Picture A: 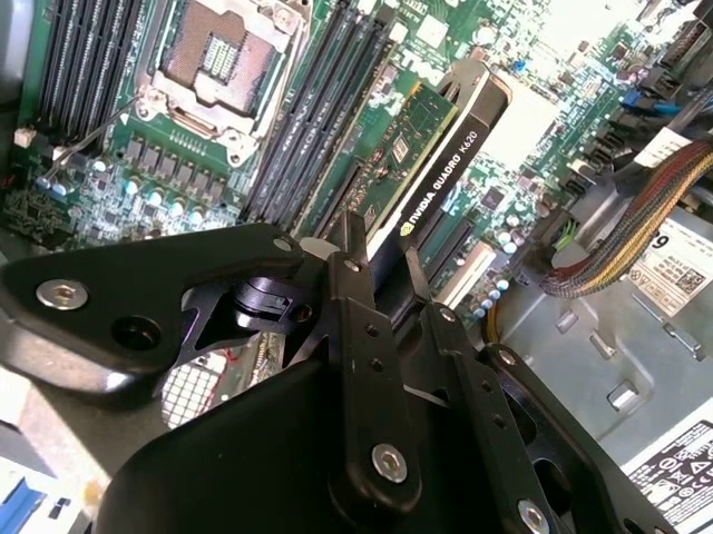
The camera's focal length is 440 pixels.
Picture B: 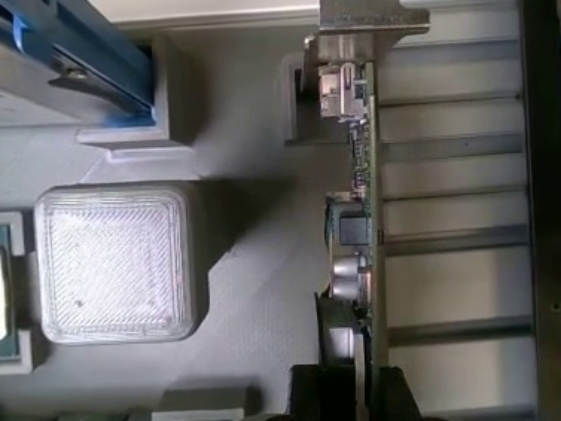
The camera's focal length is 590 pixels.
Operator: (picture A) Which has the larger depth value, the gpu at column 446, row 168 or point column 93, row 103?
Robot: point column 93, row 103
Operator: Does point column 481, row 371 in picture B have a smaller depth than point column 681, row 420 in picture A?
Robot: No.
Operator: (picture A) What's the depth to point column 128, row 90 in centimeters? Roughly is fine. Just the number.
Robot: 25
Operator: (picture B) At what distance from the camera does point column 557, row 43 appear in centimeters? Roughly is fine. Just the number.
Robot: 22
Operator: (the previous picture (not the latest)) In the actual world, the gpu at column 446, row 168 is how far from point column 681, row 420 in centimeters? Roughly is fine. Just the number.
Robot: 15
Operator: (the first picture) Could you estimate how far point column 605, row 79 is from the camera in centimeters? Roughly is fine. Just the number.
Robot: 25
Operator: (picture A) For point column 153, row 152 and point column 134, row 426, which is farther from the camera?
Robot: point column 153, row 152
